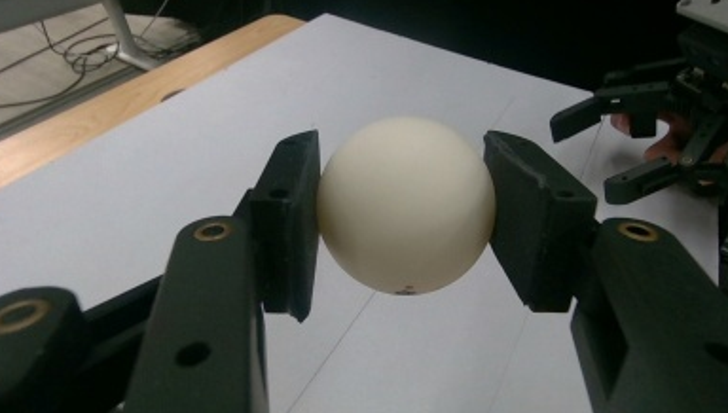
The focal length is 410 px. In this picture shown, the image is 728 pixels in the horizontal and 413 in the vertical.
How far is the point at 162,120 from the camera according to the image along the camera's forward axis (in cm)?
40.4

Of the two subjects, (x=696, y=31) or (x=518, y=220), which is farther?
(x=696, y=31)

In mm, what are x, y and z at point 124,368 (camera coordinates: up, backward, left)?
(-27, -68, 39)

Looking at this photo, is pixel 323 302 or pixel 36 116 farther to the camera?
pixel 36 116

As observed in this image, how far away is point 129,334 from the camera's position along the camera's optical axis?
2.78 inches

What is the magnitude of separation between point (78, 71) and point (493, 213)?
7.351 ft

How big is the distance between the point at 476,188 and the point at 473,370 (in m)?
0.174

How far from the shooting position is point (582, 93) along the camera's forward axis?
0.457 meters

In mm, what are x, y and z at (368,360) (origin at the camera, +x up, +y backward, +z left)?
(-90, -241, -3)

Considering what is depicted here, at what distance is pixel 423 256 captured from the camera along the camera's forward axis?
3.77 inches

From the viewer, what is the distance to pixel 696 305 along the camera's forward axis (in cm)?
5.9

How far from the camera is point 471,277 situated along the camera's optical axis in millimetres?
284

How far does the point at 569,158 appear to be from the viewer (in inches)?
14.89

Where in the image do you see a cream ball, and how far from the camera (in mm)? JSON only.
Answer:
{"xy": [406, 203], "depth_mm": 94}

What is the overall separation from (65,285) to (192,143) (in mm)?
158

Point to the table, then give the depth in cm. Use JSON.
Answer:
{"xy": [163, 192], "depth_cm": 33.4}

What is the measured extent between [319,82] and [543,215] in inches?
16.37

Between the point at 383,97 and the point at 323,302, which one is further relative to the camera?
the point at 383,97

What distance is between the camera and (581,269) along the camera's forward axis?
7.9 cm
